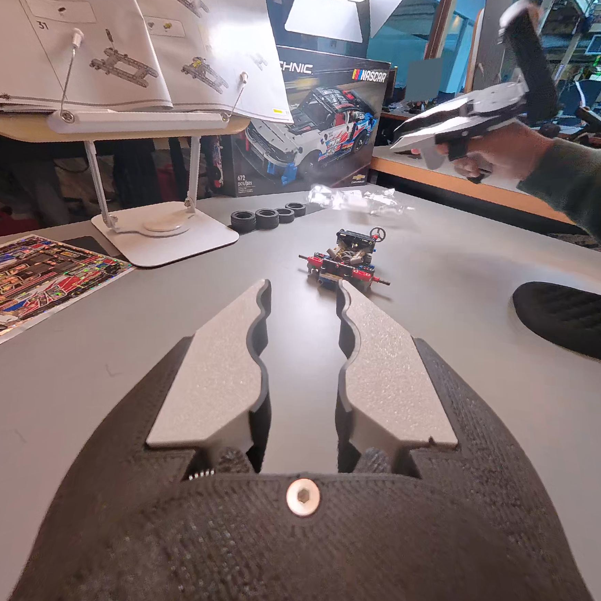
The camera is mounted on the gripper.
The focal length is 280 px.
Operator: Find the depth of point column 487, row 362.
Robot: Roughly 28.2 cm.
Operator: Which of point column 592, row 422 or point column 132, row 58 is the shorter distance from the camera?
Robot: Point column 592, row 422.
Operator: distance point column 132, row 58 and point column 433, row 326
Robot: Roughly 46.4 cm.
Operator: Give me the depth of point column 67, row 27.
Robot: Roughly 29.5 cm.
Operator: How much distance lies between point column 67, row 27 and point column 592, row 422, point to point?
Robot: Roughly 62.8 cm.
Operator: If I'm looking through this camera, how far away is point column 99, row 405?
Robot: Roughly 21.9 cm.
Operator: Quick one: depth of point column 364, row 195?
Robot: Roughly 63.1 cm.
